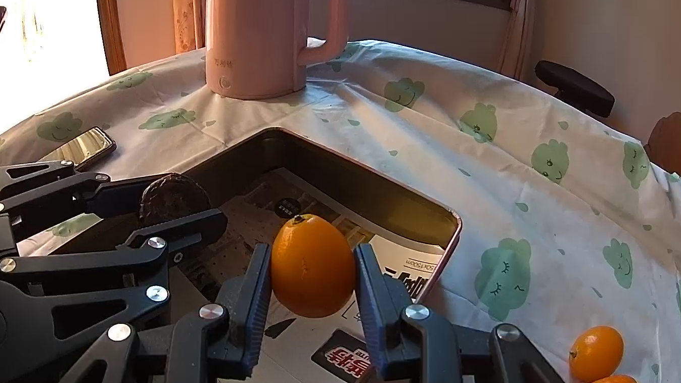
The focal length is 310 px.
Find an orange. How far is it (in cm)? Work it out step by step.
Position in the image: (311, 255)
Edge pixels: (271, 266), (354, 266)
Size in the image = 354 - 271 = 83 px
Actual size: about 3.0 cm
Distance = focal length * actual size / size in the image = 310 * 3.0 / 83 = 11.2 cm
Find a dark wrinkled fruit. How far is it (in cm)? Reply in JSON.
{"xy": [173, 196], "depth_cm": 14.4}
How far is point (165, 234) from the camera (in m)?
0.118
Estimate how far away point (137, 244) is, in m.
0.108
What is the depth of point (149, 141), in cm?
28.9
